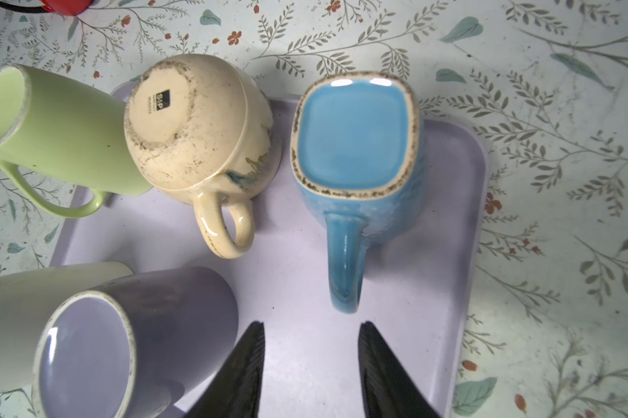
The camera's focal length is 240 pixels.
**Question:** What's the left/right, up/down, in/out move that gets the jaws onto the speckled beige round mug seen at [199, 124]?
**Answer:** 62mm left, 60mm up, 80mm forward.

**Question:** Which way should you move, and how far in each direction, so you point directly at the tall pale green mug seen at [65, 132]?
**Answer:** 175mm left, 48mm up.

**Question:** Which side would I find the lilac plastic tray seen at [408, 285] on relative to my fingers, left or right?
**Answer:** Right.

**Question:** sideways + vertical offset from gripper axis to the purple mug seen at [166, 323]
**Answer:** 85mm left, 40mm down.

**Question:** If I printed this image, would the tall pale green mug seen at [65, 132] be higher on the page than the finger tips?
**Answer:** Yes.

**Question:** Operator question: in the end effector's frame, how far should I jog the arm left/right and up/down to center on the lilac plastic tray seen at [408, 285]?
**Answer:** 71mm right, 44mm down.

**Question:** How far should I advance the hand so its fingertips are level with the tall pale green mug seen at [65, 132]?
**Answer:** 116mm.

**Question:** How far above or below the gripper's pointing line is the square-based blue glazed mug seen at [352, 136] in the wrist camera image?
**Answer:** 64mm up.

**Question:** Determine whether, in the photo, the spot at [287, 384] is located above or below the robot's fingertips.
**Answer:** Below.

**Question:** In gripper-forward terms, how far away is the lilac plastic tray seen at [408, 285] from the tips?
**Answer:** 66mm.

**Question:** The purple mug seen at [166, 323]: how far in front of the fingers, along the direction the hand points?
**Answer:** 36mm.

